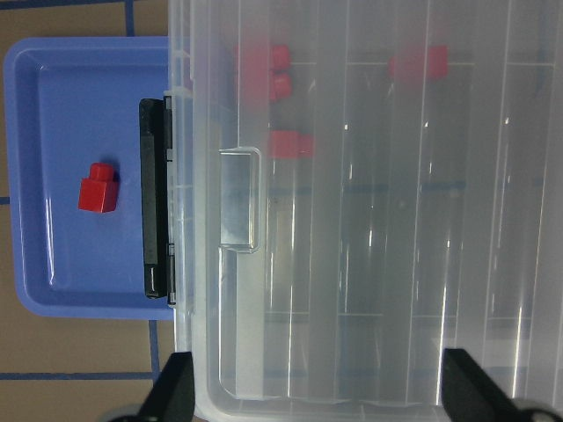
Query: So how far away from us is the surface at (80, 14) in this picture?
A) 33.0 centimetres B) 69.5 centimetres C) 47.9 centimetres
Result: C)
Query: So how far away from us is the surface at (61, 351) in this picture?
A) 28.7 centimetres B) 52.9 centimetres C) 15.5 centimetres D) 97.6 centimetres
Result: B)
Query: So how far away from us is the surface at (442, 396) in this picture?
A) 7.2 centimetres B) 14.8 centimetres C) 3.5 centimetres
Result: B)
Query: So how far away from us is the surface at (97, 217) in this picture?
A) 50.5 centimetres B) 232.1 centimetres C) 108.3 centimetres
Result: A)
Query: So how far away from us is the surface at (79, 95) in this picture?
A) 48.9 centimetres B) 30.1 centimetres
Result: A)
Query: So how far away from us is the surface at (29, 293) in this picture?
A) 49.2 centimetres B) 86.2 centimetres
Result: A)
